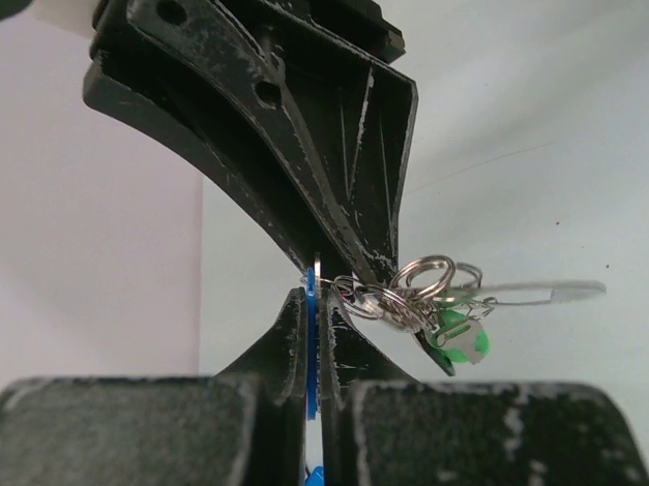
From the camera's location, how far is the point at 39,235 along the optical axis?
0.641 meters

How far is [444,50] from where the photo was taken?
1.596 ft

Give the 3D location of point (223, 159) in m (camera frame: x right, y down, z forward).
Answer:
(-0.036, -0.029, 0.157)

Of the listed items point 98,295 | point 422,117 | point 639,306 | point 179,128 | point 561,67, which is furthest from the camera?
point 98,295

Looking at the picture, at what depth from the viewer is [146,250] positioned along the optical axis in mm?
747

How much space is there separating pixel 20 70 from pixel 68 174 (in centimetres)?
16.9

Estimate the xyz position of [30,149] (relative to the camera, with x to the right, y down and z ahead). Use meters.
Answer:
(-0.438, -0.140, 0.655)

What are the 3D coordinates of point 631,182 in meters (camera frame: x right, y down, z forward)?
(0.238, -0.047, 0.343)

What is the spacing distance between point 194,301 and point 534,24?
646 mm

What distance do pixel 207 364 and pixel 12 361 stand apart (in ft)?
0.893

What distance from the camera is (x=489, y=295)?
0.407 metres

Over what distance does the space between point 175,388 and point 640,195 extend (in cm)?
39.8

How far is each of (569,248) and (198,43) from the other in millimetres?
348

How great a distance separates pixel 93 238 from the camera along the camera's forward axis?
691 mm

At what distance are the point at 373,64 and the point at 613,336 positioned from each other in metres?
0.305

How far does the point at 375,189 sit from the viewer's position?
0.164 metres

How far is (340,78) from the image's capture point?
157mm

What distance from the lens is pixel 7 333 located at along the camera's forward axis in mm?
590

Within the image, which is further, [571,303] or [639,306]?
[571,303]

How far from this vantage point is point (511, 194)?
410mm

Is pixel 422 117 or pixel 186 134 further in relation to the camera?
pixel 422 117

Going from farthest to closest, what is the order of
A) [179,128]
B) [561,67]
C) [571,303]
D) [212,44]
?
[561,67] > [571,303] > [179,128] > [212,44]

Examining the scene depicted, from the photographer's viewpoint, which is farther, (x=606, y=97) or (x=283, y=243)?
(x=606, y=97)
